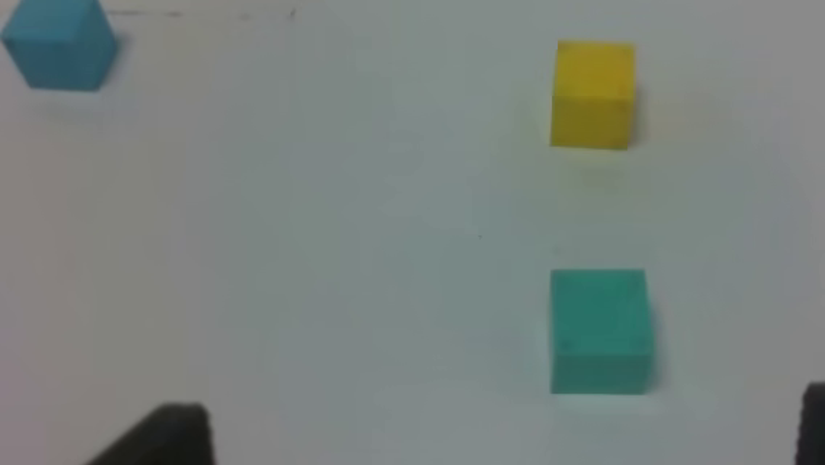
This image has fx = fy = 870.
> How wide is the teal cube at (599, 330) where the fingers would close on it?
43 mm
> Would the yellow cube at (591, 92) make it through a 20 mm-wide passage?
no
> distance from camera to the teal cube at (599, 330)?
360 mm
